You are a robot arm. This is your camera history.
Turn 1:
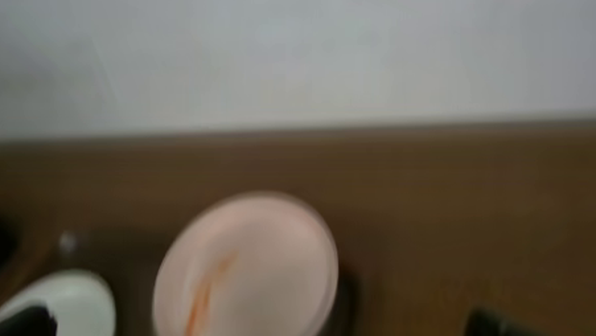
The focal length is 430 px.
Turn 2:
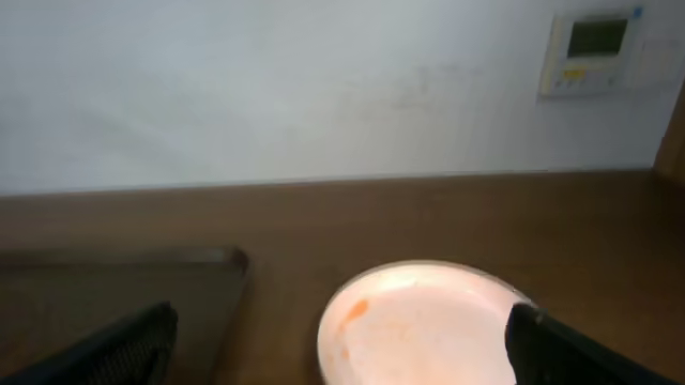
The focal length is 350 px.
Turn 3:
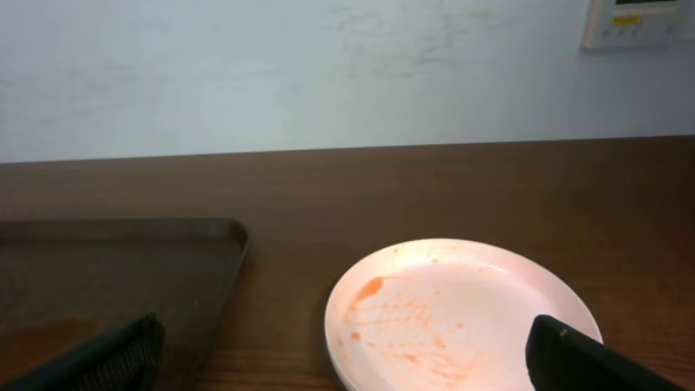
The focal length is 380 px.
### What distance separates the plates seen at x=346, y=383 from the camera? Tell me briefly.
Approximately 247 millimeters.

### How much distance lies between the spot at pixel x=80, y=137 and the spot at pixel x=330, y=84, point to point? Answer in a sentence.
It's about 424 millimeters.

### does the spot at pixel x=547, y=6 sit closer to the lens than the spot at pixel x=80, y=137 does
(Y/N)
Y.

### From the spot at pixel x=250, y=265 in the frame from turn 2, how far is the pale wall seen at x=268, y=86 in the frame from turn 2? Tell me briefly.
Around 304 millimeters, point to point.

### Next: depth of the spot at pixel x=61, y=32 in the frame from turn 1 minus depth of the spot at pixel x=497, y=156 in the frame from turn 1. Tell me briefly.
Around 108 millimeters, I think.

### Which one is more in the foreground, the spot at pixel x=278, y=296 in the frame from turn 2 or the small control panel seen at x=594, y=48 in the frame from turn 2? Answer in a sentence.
The nearer one is the spot at pixel x=278, y=296 in the frame from turn 2.

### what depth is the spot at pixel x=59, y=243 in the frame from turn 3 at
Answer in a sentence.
The depth is 428 millimeters.

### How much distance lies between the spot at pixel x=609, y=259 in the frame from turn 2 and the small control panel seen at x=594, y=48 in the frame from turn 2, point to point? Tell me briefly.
Roughly 344 millimeters in a straight line.

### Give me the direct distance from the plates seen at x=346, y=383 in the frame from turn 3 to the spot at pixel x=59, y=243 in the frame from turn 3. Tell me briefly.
Straight line: 380 millimeters.

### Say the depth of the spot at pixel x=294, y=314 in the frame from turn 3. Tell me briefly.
About 324 millimeters.

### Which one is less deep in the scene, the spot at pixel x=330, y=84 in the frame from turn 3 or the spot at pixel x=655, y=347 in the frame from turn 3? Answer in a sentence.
The spot at pixel x=655, y=347 in the frame from turn 3 sits closer.

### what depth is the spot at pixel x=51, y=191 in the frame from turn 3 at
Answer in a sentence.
I'd say 547 millimeters.

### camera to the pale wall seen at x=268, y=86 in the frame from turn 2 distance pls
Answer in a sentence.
It's roughly 570 millimeters from the lens.

